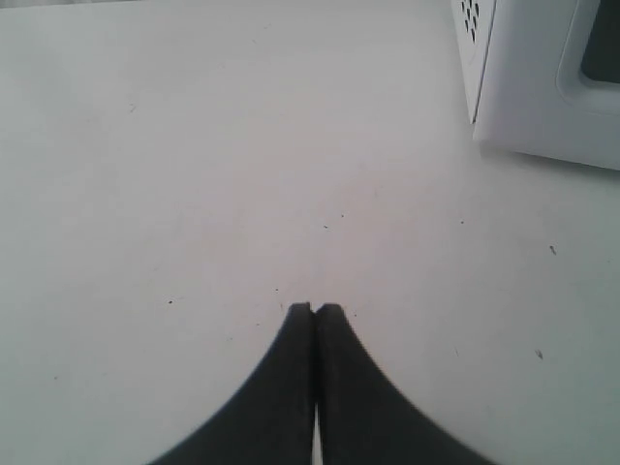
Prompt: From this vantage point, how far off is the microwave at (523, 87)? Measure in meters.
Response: 0.298

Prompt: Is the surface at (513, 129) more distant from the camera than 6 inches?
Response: yes

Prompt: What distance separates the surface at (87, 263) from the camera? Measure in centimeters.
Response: 34.2

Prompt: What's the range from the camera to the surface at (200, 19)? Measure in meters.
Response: 0.676

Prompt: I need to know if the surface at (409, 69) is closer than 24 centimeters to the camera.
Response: no

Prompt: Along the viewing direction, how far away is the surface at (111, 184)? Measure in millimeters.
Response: 408

